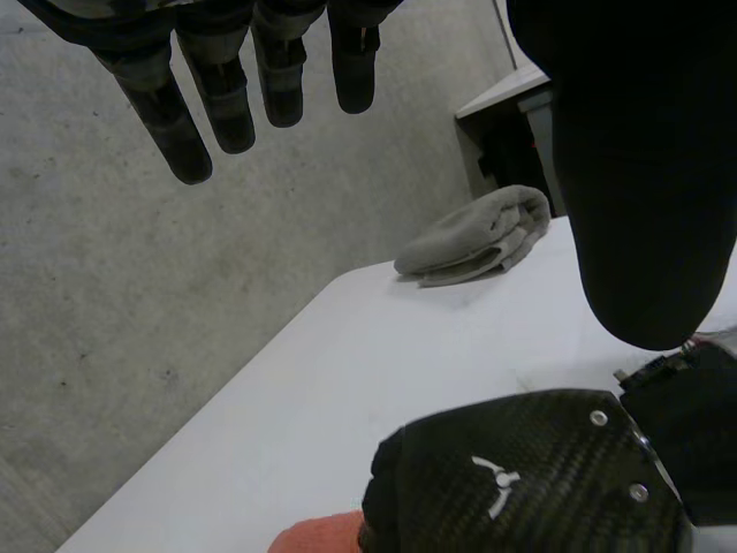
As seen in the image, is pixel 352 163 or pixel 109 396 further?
pixel 352 163

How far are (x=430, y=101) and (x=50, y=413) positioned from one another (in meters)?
1.40

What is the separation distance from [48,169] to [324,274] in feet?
1.72

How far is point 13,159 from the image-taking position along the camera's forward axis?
55.5 centimetres

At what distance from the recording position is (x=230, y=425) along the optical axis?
598 mm

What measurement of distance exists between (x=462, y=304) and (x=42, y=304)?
531mm

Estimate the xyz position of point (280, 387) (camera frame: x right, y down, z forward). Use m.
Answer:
(-0.125, 0.150, 0.633)

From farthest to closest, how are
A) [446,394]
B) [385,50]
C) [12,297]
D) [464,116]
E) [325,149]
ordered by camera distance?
[464,116], [385,50], [325,149], [12,297], [446,394]

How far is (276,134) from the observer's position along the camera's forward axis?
0.93 m

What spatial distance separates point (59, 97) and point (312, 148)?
19.87 inches

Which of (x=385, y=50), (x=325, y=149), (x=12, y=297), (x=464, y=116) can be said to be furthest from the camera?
(x=464, y=116)

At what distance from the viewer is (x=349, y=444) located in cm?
44.8

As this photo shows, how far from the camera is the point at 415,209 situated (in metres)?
1.34

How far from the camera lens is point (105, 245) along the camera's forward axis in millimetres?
625

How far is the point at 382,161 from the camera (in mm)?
1237

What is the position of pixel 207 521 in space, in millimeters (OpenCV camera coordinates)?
(-158, 236, 439)

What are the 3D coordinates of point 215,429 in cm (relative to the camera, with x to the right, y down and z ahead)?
(-20.8, 20.1, 61.0)

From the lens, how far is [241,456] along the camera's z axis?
0.52 meters

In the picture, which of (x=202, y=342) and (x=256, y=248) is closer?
(x=202, y=342)

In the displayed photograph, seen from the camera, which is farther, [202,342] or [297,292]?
[297,292]

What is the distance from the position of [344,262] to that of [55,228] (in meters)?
0.58

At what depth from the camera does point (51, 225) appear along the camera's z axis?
0.58m

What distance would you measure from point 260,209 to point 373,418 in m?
0.53
